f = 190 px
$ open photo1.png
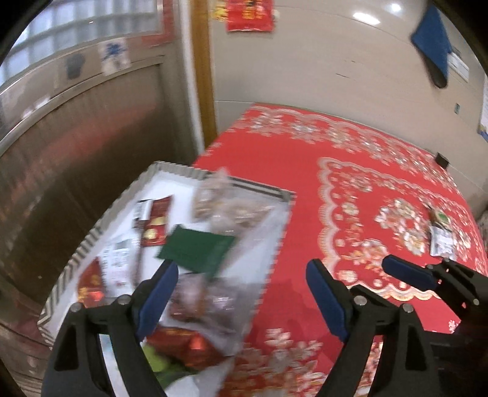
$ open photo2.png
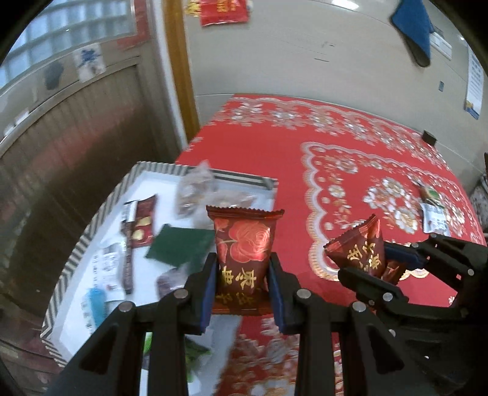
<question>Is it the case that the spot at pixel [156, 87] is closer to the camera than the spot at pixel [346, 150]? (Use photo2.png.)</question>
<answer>nope</answer>
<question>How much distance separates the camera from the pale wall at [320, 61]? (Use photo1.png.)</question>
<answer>approx. 42.9 cm</answer>
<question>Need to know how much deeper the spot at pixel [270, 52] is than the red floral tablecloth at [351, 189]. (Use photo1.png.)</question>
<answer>approx. 17.0 cm</answer>
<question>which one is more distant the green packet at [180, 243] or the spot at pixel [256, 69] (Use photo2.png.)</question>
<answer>the spot at pixel [256, 69]</answer>
